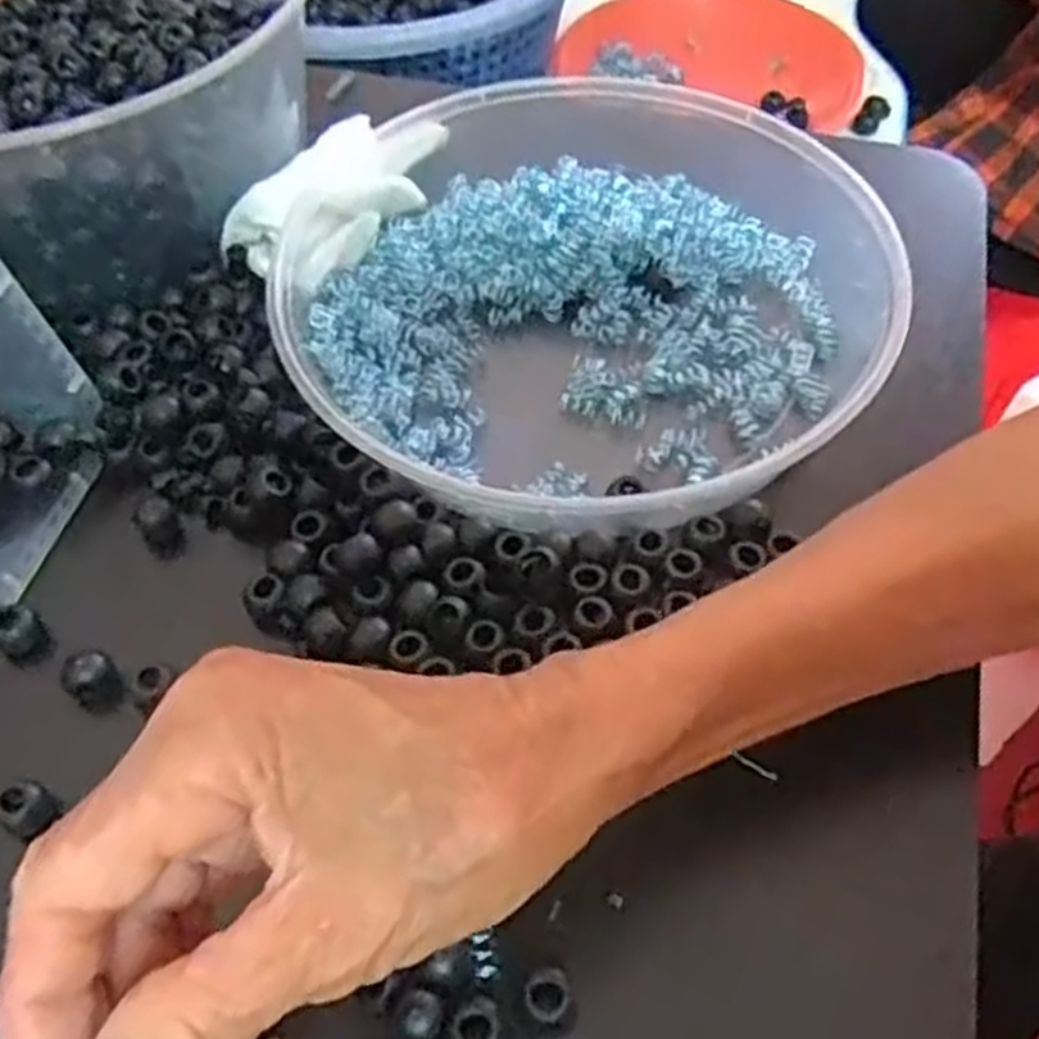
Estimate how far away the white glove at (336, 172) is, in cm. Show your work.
Endpoints: (220, 237), (449, 134)
True size ≈ 10.5 cm
Apparent size = √((449 − 220)² + (237 − 134)²) = 251 px
Focal length ≈ 1030 px
Distance from the camera = focal length × true size / apparent size = 1030 × 10.5 / 251 = 43.1 cm
